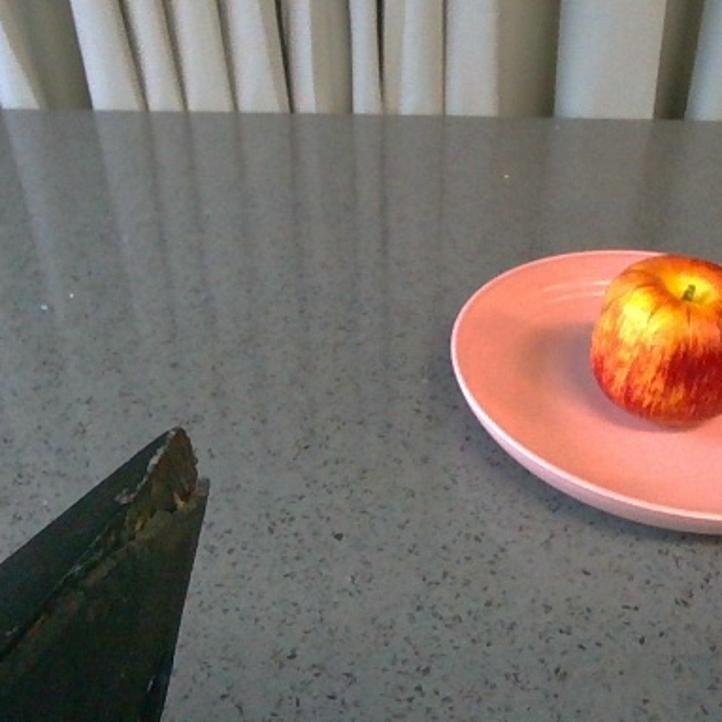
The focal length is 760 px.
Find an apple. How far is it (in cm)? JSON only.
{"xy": [681, 327], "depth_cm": 29.3}
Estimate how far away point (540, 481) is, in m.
0.306
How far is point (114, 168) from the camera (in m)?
0.603
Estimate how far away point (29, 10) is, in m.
0.696
